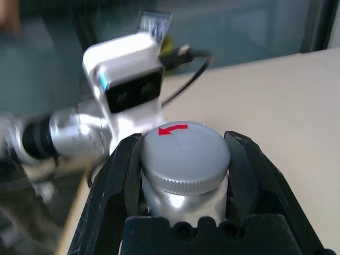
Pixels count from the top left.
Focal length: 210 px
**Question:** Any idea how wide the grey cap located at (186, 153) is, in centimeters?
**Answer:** 4.6

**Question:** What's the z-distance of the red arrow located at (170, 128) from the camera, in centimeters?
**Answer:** 12.7

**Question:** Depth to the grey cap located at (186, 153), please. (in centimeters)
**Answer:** 10.9

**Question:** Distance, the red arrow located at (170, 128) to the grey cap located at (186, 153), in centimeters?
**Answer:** 2.4

